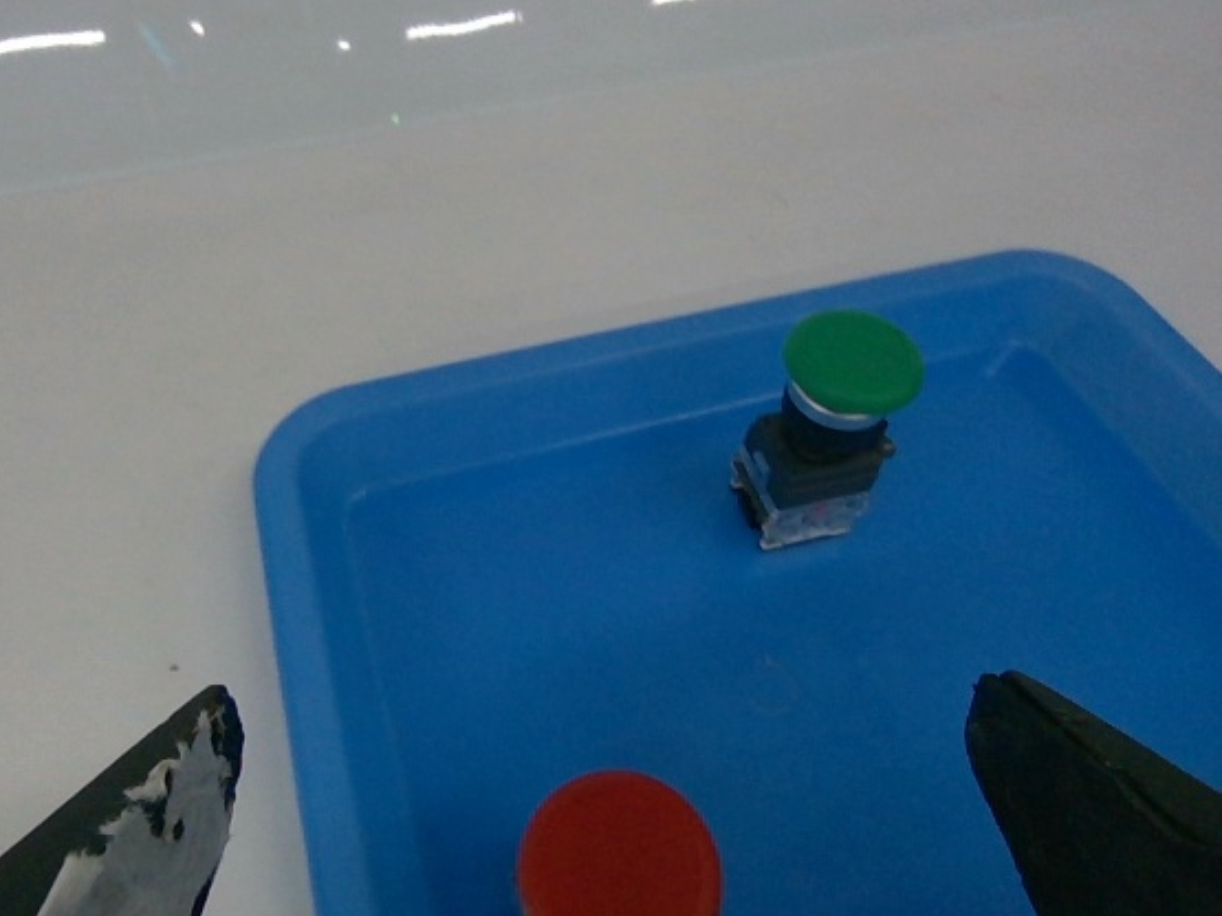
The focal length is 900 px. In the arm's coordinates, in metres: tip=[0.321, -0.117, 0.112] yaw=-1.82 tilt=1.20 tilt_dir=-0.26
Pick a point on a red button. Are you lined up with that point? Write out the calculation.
Red button: at (619, 879)
Going straight down, the gripper lands at: (581, 901)
Gap right in the image ≈ 0.006 m
Gap up in the image ≈ 0.004 m
Image right, in the arm's axes = (cos(yaw), sin(yaw)) = (cos(-1.82), sin(-1.82)) = (-0.247, -0.969)
Image up, in the arm's axes = (-sin(yaw), cos(yaw)) = (0.969, -0.247)
Move = gap right × image right + gap up × image up = 0.006 × (-0.247, -0.969) + 0.004 × (0.969, -0.247) = (0.002, -0.007) m
New position = tip + move = (0.321, -0.117) + (0.002, -0.007) = (0.323, -0.124) m
Length of the move = √(0.002² + (-0.007)²) = 0.007 m
Lined up (within 0.02 m)? 0.007 < 0.02, so yes
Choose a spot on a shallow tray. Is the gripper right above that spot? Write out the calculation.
Shallow tray: at (289, 538)
Going straight down, the gripper lands at: (581, 901)
Gap right in the image ≈ -0.077 m
Gap up in the image ≈ 0.111 m
Image right, in the arm's axes = (cos(yaw), sin(yaw)) = (cos(-1.82), sin(-1.82)) = (-0.247, -0.969)
Image up, in the arm's axes = (-sin(yaw), cos(yaw)) = (0.969, -0.247)
Move = gap right × image right + gap up × image up = -0.077 × (-0.247, -0.969) + 0.111 × (0.969, -0.247) = (0.127, 0.047) m
New position = tip + move = (0.321, -0.117) + (0.127, 0.047) = (0.448, -0.070) m
Length of the move = √(0.127² + 0.047²) = 0.135 m
Lined up (within 0.02 m)? 0.135 ≥ 0.02, so no
